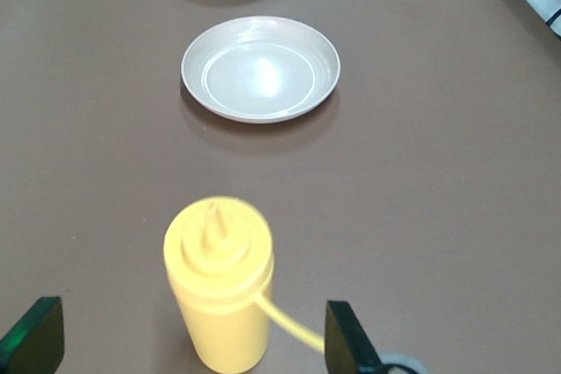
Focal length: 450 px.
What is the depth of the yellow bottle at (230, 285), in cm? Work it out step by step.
Actual size ≈ 5.5 cm
Edge pixels: (170, 285), (269, 285)
Apparent size = 269 - 170 = 99 px
Depth = focal length * actual size / apparent size = 450 * 5.5 / 99 = 25.0 cm
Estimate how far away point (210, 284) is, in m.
0.232
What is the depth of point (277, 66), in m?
0.583
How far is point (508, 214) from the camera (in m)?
0.433
